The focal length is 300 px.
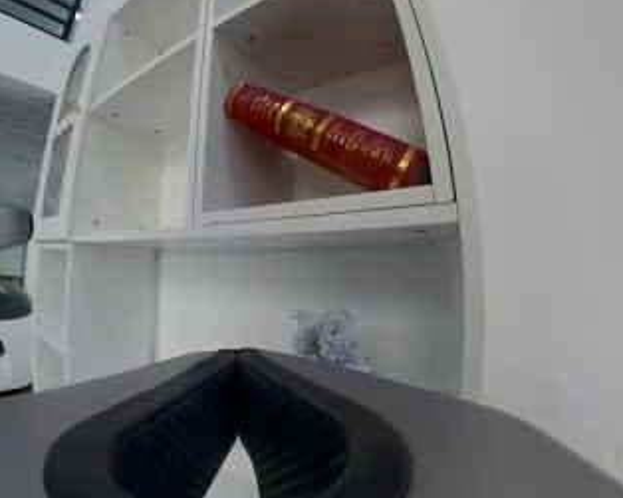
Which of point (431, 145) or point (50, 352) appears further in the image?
point (50, 352)

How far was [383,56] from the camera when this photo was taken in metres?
0.46

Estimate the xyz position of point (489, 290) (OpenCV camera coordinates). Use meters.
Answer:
(0.257, 0.065, 0.424)

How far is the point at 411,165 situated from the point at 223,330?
51.6 cm

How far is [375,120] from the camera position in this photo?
0.50m

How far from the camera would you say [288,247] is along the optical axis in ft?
1.77

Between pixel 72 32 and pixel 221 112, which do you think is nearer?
pixel 221 112

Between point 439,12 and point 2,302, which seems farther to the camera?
point 2,302

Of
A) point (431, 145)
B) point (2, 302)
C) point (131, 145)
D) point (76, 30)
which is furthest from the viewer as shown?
point (76, 30)

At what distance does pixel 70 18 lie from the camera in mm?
1459

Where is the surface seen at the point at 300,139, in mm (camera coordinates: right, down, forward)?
(-10, -122, 324)

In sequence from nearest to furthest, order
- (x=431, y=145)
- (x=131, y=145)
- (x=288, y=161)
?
1. (x=431, y=145)
2. (x=288, y=161)
3. (x=131, y=145)

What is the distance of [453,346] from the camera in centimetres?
43.5

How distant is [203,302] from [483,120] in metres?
0.65

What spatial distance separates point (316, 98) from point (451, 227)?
417 mm

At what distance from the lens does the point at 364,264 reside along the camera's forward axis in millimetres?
502

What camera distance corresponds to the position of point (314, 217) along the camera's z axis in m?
0.27

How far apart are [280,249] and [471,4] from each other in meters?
0.57

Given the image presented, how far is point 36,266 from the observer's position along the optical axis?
621 millimetres

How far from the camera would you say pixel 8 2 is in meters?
1.04

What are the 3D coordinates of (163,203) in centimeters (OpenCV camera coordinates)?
(-39.3, -11.5, 72.9)

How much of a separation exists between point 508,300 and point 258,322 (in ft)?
1.39

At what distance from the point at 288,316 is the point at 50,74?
218.9 centimetres
